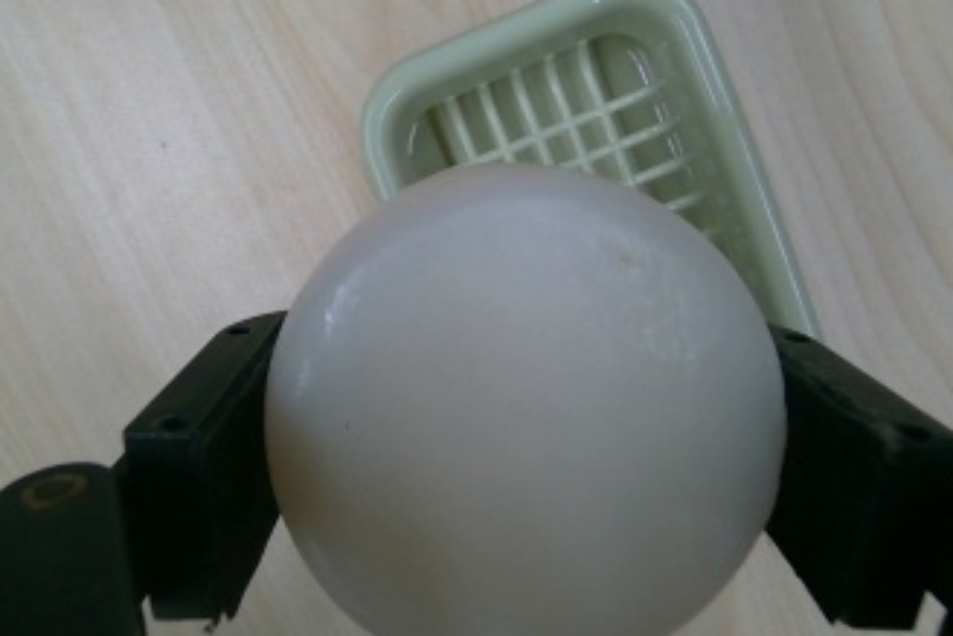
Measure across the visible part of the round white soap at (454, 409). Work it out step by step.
Real size ≈ 6.4 cm
Edges: (268, 409), (783, 409)
Apparent size = 783 - 268 = 515 px
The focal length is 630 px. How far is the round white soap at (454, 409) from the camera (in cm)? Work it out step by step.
Distance from the camera = focal length · real size / apparent size = 630 · 6.4 / 515 = 7.8 cm
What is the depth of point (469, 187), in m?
0.074
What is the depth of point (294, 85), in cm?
17.5
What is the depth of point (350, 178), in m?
0.177
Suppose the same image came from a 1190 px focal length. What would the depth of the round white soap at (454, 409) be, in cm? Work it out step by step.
Distance from the camera = focal length · real size / apparent size = 1190 · 6.4 / 515 = 14.8 cm
